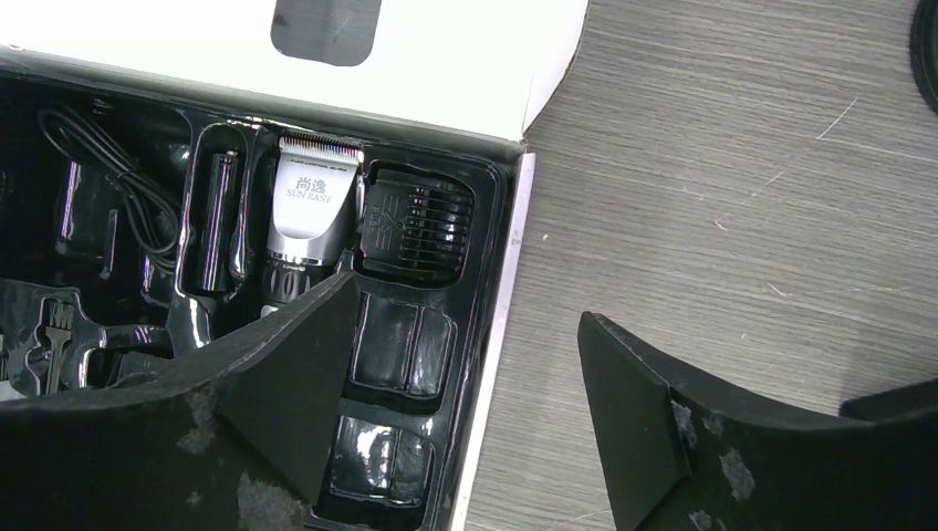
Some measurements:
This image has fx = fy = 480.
camera-to-lid @ 454,65 distance (cm):
20.1
distance camera to the clipper @ 318,181 (cm):
22.4
range to the box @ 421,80 (cm):
20.1
the box side relative to gripper (left/right):
left
